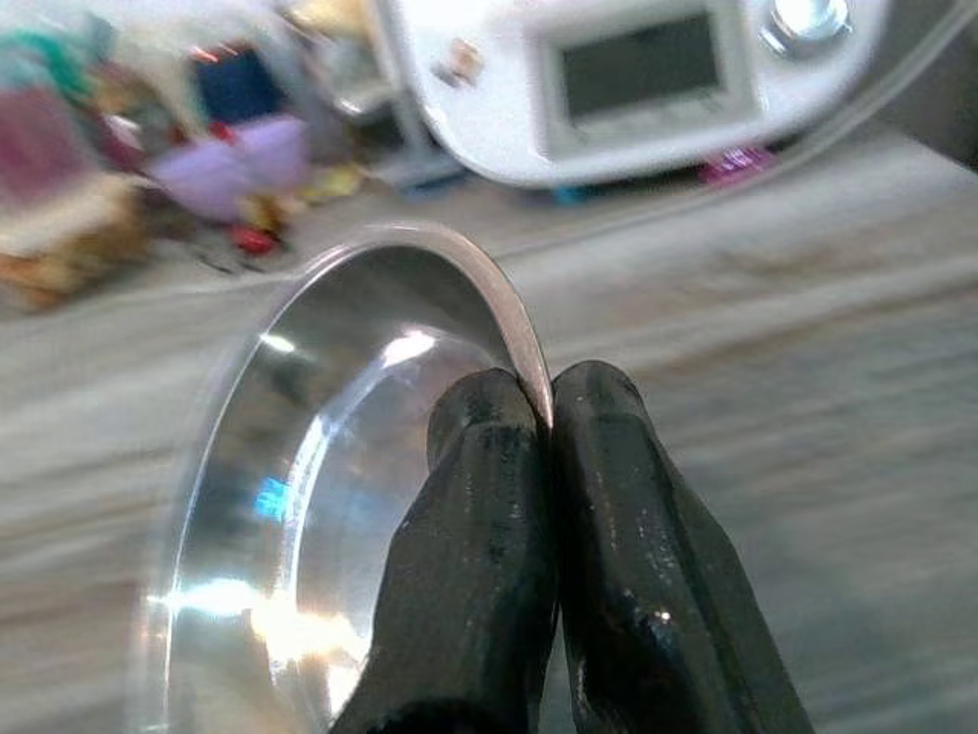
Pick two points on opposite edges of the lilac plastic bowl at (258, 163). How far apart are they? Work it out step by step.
True size ≈ 12.1 cm
Edge pixels: (172, 198), (307, 144)
Size in pixels = sqrt((307 - 172)^2 + (198 - 144)^2) = 145 px
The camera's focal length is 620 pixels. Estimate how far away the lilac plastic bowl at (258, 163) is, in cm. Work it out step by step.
Depth = focal length * true size / size in pixels = 620 * 12.1 / 145 = 51.7 cm
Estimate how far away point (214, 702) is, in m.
0.161
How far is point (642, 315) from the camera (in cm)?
26.1
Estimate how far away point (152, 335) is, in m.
0.390
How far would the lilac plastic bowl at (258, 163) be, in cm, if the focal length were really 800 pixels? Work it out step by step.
Depth = focal length * true size / size in pixels = 800 * 12.1 / 145 = 66.8 cm
